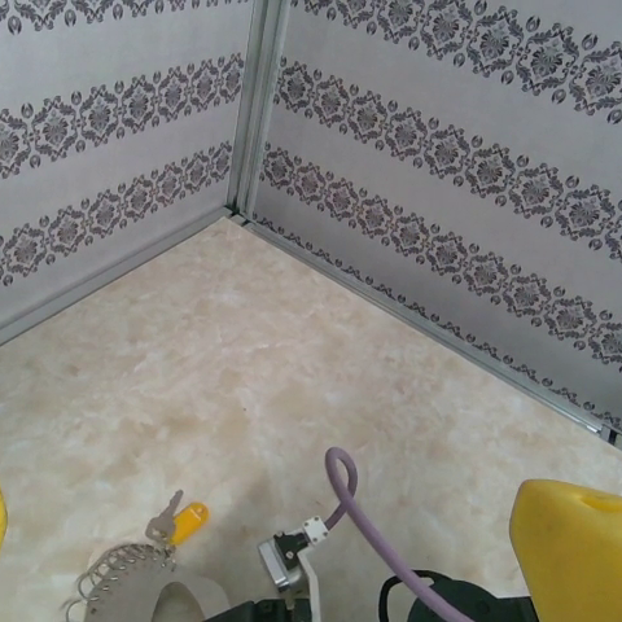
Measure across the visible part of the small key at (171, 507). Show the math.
Actual size ~ 5.0 cm
Endpoints: (155, 540), (180, 490)
Size in the image = sqrt((180 - 155)**2 + (540 - 490)**2) = 56 px
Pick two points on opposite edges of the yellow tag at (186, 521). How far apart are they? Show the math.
Actual size ~ 3.7 cm
Endpoints: (174, 532), (206, 506)
Size in the image = sqrt((206 - 174)**2 + (532 - 506)**2) = 41 px
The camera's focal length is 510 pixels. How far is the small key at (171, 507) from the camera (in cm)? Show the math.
Distance = focal length * actual size / size in the image = 510 * 5.0 / 56 = 45.5 cm
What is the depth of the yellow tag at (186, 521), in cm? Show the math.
Distance = focal length * actual size / size in the image = 510 * 3.7 / 41 = 46.0 cm
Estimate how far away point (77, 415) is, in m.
0.534
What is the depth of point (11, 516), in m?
0.451
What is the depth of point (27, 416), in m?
0.524
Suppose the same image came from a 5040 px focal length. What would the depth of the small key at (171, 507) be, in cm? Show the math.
Distance = focal length * actual size / size in the image = 5040 * 5.0 / 56 = 450.0 cm
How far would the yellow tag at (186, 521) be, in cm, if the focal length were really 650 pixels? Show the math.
Distance = focal length * actual size / size in the image = 650 * 3.7 / 41 = 58.7 cm
